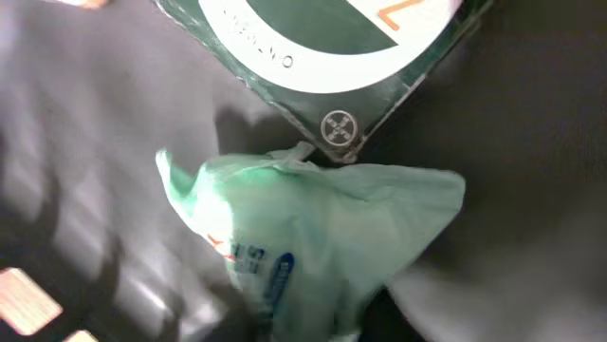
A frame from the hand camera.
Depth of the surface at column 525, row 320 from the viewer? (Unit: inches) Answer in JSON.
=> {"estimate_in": 4}
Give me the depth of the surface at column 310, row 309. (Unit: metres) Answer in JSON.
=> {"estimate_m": 0.07}
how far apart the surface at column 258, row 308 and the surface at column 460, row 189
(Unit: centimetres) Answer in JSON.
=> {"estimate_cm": 6}
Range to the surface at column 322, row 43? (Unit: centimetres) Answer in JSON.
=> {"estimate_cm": 6}
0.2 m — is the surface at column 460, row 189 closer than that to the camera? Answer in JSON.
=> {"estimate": true}
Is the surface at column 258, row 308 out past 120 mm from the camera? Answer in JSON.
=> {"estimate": false}
